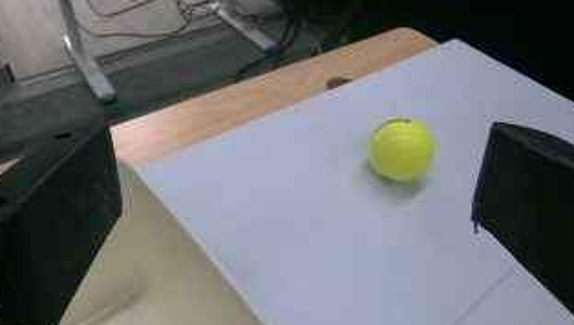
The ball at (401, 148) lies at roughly 39 cm from the camera.
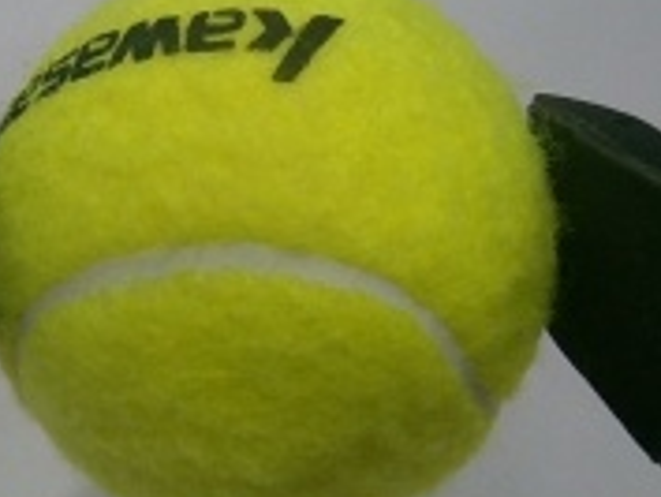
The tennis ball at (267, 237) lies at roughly 6 cm from the camera.
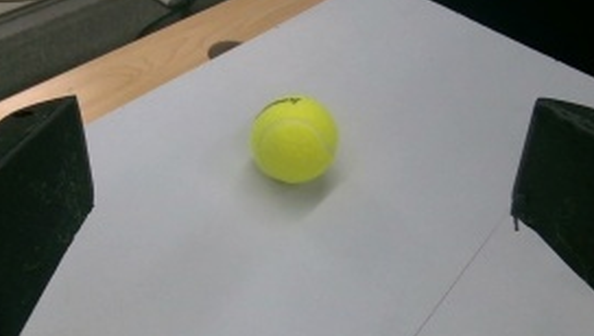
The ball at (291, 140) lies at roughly 33 cm from the camera.
